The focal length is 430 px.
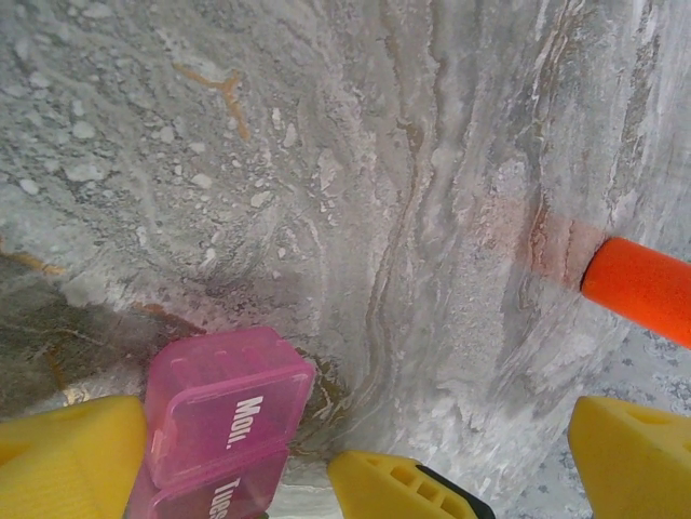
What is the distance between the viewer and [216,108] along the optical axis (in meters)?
0.089

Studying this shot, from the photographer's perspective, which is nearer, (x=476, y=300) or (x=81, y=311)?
(x=81, y=311)

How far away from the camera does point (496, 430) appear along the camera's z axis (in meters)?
0.356

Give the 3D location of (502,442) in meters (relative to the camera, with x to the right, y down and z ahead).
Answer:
(0.141, 0.169, 0.390)

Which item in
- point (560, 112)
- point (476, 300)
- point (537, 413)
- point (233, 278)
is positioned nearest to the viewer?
point (233, 278)

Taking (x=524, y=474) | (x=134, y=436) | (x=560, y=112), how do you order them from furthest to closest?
(x=524, y=474), (x=560, y=112), (x=134, y=436)

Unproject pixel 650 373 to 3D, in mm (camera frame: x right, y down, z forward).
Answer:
(429, 162, 600)

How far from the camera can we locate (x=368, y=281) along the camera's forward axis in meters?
0.150

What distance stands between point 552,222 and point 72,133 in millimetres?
226

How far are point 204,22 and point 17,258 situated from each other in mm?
57

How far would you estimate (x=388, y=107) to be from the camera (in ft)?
0.393

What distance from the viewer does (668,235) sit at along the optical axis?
1.547ft

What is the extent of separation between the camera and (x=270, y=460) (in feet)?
0.387

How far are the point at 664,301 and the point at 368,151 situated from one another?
26.8 centimetres

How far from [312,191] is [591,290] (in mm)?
284

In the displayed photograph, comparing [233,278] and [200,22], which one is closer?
[200,22]

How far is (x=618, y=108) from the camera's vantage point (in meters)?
0.225

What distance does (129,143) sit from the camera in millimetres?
81

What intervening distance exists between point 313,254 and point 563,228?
0.185m

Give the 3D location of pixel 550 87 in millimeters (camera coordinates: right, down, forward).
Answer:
(81, -70, 171)

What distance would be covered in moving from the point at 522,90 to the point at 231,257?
12.6 cm

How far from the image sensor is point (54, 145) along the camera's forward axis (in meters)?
0.074

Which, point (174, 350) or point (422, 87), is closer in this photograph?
point (174, 350)
